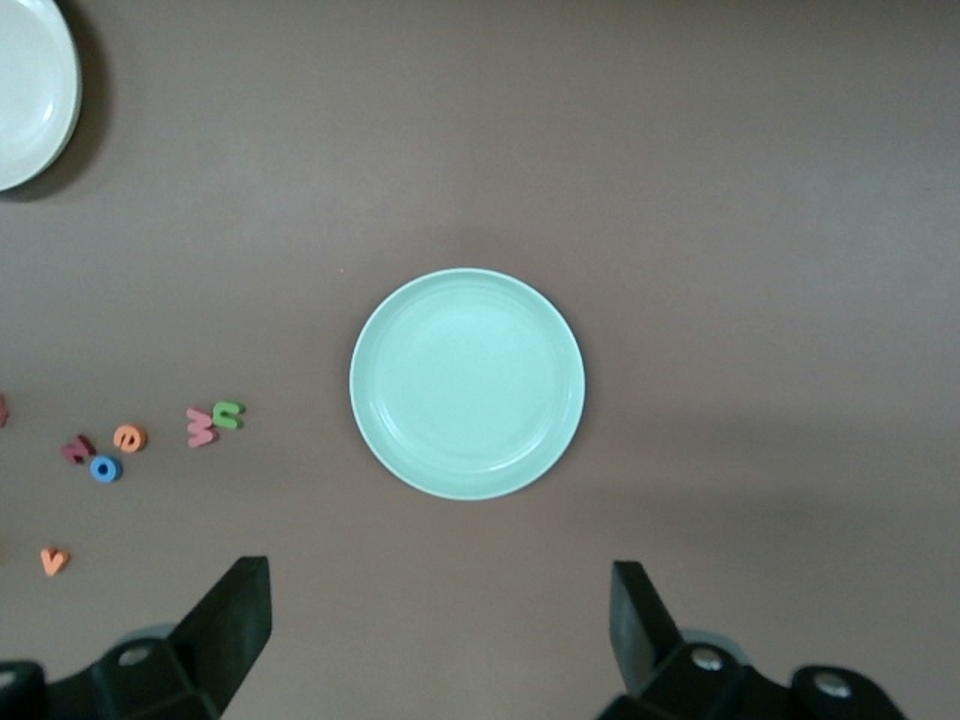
Q1. Operator question: how far should I jog the arm left/right and up/down to center on the blue plate @ [468, 363]? No need to be exact. Use a full sentence.
A1. The in-plane displacement between the gripper axis and the blue plate @ [468, 363] amounts to 0 centimetres right and 2 centimetres up.

Q2. How far ahead along the tool axis is the blue plate @ [468, 363] from the TCP? No need to be exact. Use a full sentence.
A2. Only counting the approach direction, the blue plate @ [468, 363] is forward of the fingertip plane by 35 centimetres.

